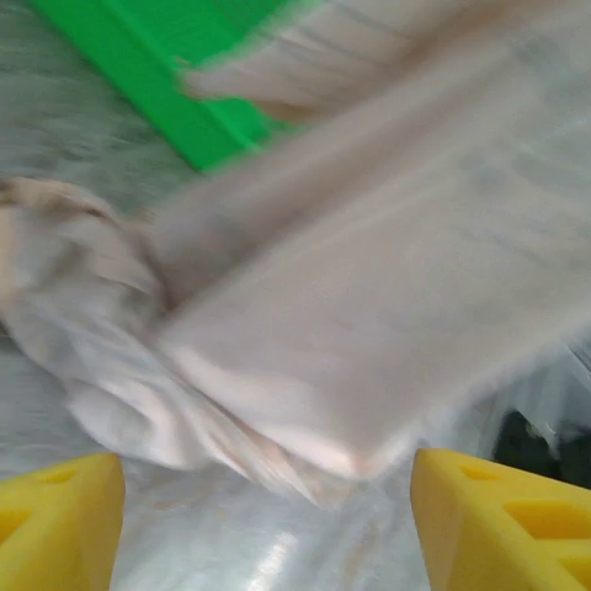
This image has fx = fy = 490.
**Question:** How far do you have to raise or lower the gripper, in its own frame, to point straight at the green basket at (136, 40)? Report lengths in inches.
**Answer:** 3.6in up.

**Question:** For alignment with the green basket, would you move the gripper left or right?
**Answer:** Left.

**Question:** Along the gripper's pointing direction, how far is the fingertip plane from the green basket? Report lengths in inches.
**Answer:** Approx. 14.3in.

